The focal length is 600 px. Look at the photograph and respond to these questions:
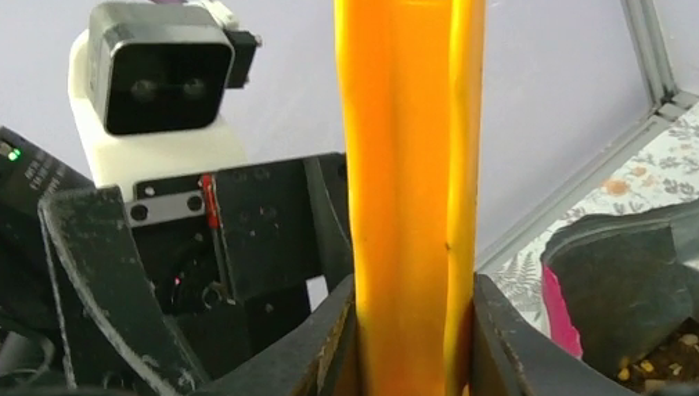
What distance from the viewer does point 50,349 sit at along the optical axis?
291 millimetres

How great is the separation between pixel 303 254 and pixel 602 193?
2.195ft

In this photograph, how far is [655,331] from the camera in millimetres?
445

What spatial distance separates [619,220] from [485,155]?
46.8cm

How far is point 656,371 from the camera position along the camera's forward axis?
45.7 cm

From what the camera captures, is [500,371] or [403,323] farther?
[403,323]

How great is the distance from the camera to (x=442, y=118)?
0.104 m

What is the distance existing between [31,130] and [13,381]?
40.6 centimetres

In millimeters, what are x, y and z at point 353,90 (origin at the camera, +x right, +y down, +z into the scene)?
(1, -18, 104)

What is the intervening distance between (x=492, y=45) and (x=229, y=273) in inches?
24.69

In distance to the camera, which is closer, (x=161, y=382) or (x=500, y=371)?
(x=500, y=371)

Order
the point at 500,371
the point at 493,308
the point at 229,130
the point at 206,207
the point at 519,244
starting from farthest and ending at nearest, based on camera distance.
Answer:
the point at 519,244 → the point at 229,130 → the point at 206,207 → the point at 493,308 → the point at 500,371

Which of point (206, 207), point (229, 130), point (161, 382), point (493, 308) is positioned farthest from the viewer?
point (229, 130)

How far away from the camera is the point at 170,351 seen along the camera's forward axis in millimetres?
176

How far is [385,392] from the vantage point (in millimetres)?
119

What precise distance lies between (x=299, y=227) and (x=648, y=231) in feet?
0.831

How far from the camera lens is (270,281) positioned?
233 millimetres

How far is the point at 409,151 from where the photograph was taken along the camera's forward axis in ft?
0.350

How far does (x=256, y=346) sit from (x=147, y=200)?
6.8 centimetres

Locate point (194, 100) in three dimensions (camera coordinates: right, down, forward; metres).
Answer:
(-0.057, -0.036, 0.233)

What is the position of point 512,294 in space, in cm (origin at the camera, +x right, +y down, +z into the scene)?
(21.5, 12.6, 76.3)

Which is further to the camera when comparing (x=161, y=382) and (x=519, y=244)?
(x=519, y=244)

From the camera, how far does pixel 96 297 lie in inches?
7.02
